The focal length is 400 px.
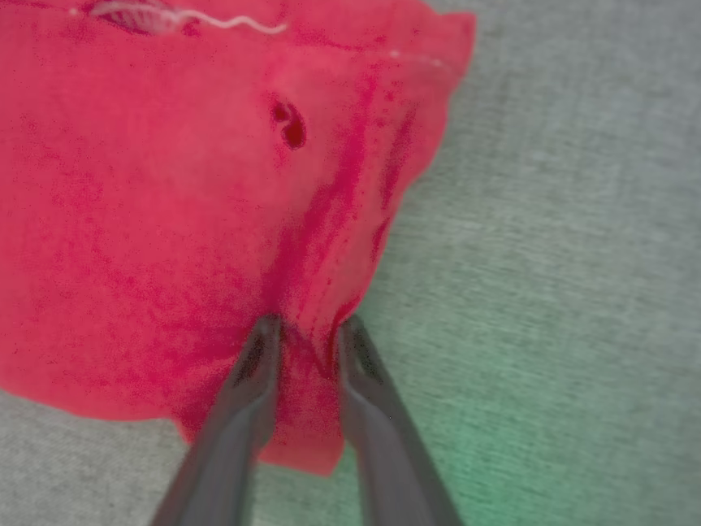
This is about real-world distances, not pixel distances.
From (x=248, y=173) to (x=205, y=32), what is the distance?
0.03 metres

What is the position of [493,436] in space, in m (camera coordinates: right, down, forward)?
(0.032, 0.040, 0.097)

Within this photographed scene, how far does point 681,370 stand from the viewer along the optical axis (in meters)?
0.10

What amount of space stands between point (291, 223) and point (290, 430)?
47 millimetres

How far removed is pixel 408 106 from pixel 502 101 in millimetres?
28

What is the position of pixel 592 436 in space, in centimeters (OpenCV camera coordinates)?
(5.4, 3.9, 9.7)

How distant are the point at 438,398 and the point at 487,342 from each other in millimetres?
17

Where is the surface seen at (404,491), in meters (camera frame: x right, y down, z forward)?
(0.007, 0.032, 0.057)

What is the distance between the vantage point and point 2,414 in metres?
0.10

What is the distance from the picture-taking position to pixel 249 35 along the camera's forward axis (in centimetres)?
8.4

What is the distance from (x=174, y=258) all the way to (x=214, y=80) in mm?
41

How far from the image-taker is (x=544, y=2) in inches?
3.78

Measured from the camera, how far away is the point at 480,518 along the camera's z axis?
97 millimetres

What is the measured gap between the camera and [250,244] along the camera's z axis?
0.09 m

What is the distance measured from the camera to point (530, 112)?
9.7cm

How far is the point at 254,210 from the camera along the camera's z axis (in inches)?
3.31

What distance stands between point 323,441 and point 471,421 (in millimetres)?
34

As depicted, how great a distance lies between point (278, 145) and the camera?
8.3cm
